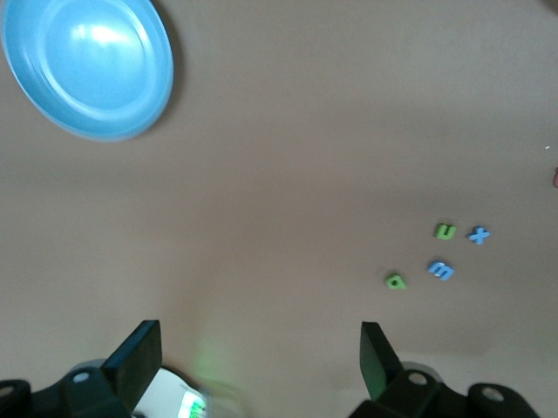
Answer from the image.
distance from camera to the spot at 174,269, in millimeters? about 554 mm
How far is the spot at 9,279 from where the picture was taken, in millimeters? about 560 mm
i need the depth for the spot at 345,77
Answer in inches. about 17.2 in
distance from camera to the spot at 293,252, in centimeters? about 54.2 cm
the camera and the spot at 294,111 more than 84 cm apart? no
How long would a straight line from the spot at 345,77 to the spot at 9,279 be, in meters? about 0.623 m
